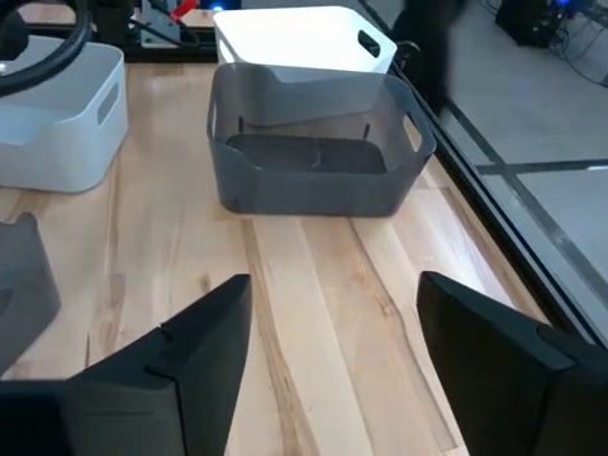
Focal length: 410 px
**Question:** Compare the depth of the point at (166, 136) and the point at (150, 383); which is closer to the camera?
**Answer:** the point at (150, 383)

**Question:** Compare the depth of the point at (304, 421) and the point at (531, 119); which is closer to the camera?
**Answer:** the point at (304, 421)

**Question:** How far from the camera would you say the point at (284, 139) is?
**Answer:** 46.9 cm

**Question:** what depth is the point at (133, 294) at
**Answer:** 31.5 cm

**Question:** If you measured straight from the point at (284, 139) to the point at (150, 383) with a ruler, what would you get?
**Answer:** 43.0 cm

